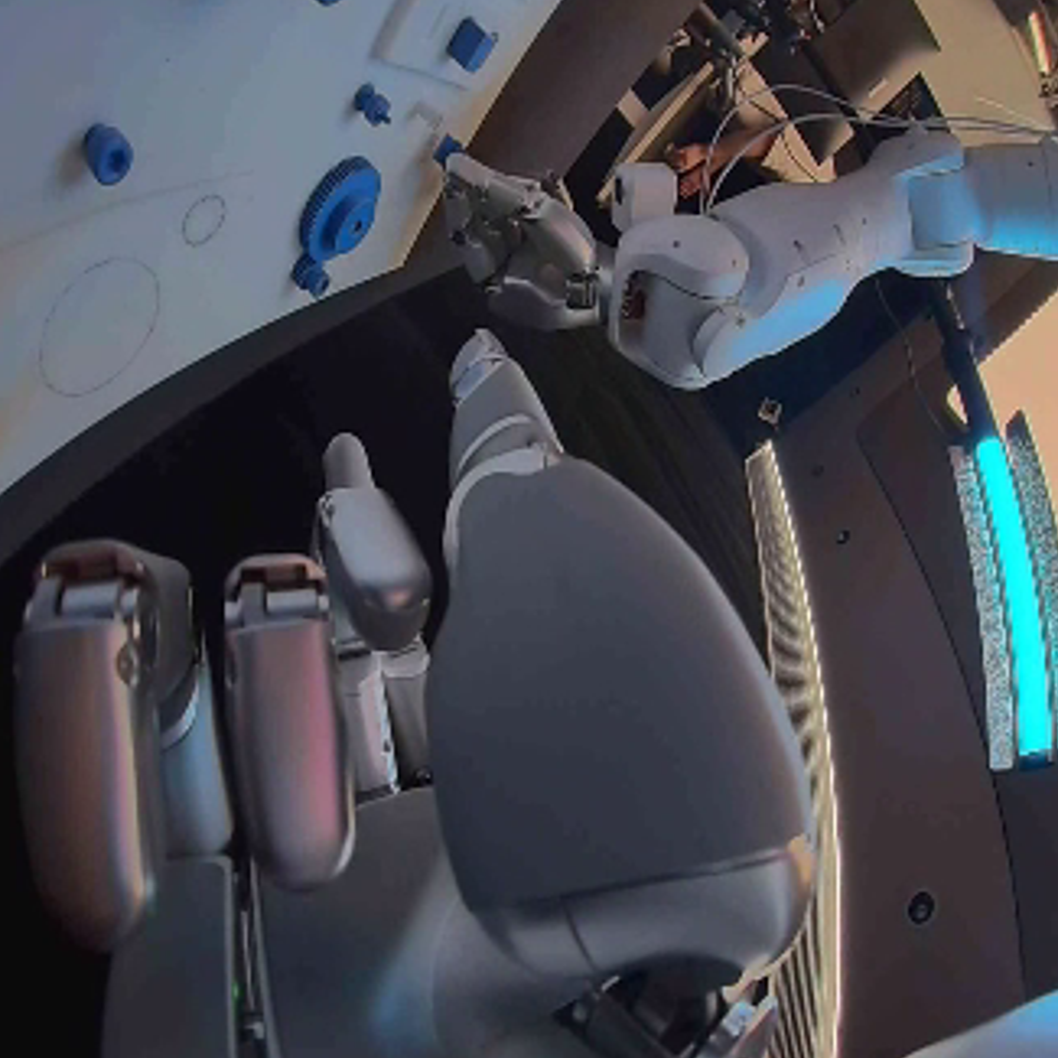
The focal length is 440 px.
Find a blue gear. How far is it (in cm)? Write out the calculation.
Location: (340, 209)
Opposite edges: (303, 285), (365, 160)
Apparent size = sqrt((365 - 303)^2 + (285 - 160)^2) = 140 px
True size ≈ 7.6 cm
Depth = focal length * true size / apparent size = 440 * 7.6 / 140 = 23.9 cm
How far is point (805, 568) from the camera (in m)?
1.712
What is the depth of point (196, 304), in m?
0.201
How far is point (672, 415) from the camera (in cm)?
195.3
